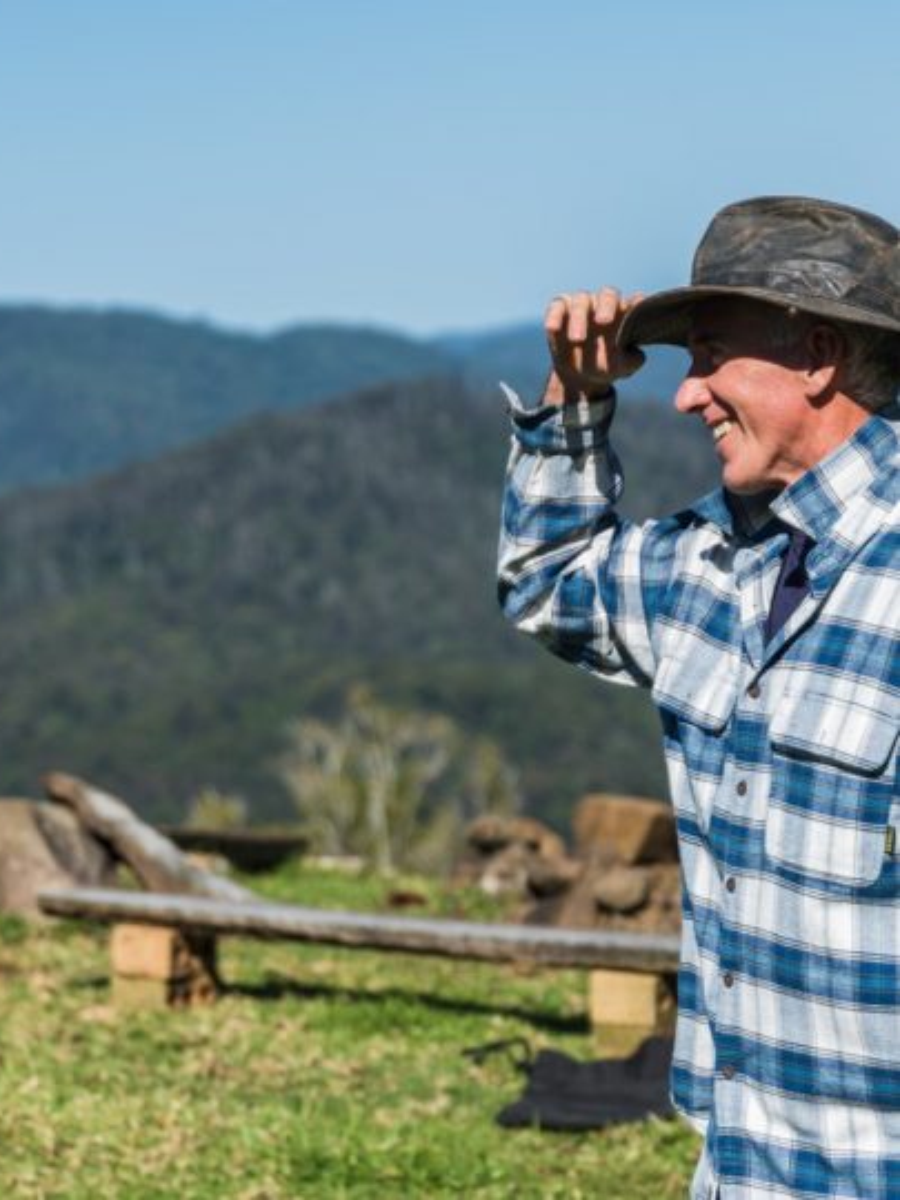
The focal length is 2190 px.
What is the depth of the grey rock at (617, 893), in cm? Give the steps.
Endpoints: (591, 890), (650, 890)
Real size ≈ 30.2 cm
Apparent size = 650 - 591 = 59 px
Depth = focal length · real size / apparent size = 2190 · 30.2 / 59 = 1121.0 cm
